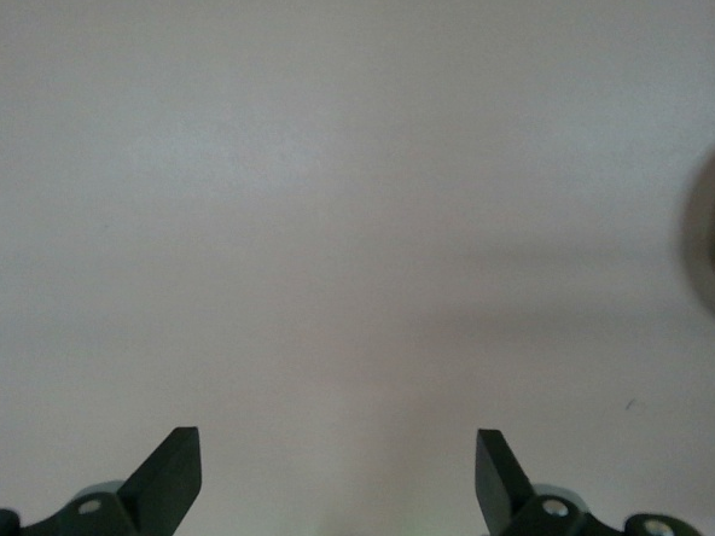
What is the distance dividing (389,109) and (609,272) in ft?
1.170

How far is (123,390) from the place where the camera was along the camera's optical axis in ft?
2.212

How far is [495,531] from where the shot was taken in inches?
4.76

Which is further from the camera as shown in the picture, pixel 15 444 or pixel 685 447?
pixel 15 444

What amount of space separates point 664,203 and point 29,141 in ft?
2.732

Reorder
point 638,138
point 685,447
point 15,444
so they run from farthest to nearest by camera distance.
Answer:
point 15,444
point 685,447
point 638,138

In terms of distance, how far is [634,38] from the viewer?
0.563m

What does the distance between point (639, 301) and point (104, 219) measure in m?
0.725

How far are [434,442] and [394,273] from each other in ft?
0.823

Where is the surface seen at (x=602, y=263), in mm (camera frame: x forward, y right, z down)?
(606, 321, -6)

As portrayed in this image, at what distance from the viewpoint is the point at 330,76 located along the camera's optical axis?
59.1 cm

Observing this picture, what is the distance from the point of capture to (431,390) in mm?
646

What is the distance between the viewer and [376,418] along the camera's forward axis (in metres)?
0.657

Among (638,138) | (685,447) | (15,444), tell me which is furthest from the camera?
(15,444)

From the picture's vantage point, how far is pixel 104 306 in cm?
65.6

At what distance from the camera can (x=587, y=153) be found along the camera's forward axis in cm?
58.6

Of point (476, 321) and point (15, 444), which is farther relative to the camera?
point (15, 444)

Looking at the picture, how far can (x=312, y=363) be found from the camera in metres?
0.650

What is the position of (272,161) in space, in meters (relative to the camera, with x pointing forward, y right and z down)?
(0.611, -0.110, -0.138)

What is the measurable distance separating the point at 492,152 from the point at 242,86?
0.327m

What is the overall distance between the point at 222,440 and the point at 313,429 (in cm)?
13.5

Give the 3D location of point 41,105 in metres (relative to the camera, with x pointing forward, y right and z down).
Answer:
(0.619, -0.412, -0.212)

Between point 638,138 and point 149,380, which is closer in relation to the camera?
point 638,138
